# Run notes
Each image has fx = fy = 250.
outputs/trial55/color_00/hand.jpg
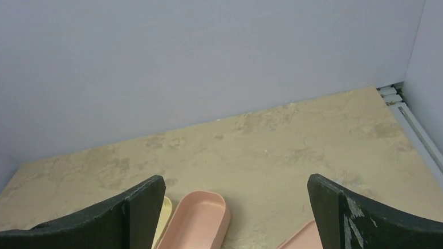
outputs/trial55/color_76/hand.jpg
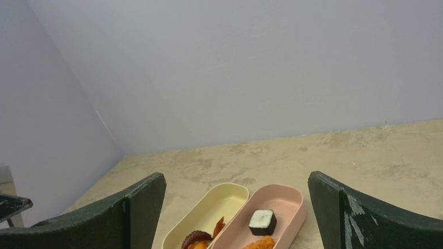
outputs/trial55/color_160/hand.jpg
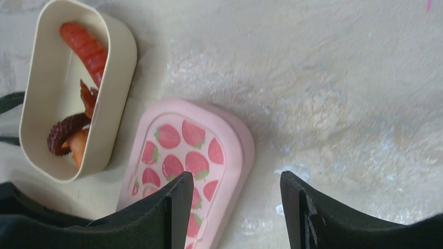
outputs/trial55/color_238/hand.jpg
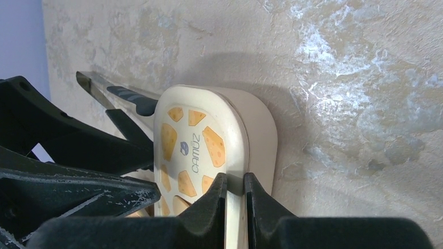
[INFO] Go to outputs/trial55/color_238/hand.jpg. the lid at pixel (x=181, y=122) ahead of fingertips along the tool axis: 0.045 meters.
